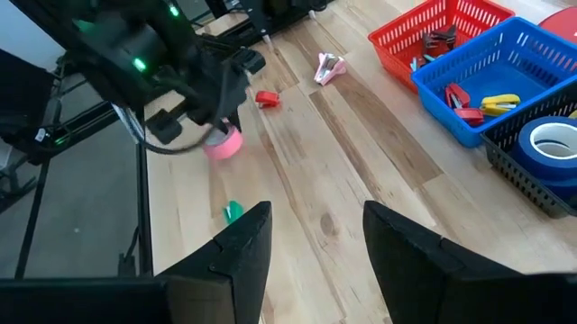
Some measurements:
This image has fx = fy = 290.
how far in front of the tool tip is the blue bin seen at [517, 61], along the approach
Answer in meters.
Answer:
roughly 0.308 m
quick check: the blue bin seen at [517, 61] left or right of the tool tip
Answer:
right
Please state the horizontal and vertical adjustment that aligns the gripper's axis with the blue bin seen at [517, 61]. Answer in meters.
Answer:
0.283 m right, 0.045 m up
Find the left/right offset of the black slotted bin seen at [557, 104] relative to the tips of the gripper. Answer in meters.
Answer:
0.275 m right
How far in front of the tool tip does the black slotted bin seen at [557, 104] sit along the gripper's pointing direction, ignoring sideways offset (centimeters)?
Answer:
roughly 22.2 cm
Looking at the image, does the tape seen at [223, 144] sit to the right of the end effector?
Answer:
no
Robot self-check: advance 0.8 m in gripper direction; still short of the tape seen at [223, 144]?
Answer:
no
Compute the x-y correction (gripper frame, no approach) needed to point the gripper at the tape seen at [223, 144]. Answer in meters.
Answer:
0.124 m left, 0.080 m down
